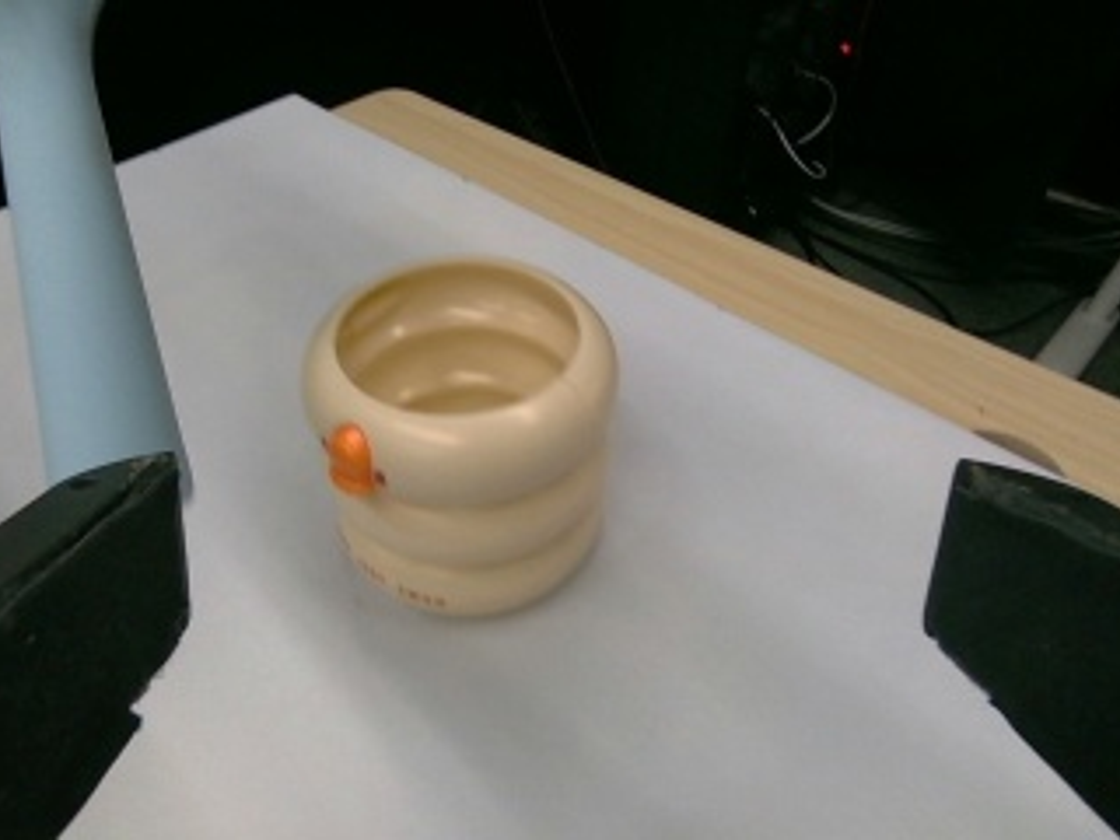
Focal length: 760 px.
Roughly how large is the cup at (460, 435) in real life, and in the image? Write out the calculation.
Actual span: about 12.5 cm
Endpoints: (460, 260), (460, 614)
Span in the image = 614 - 260 = 354 px
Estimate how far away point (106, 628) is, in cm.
7.3
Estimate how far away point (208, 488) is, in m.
0.331
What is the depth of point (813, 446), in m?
0.331
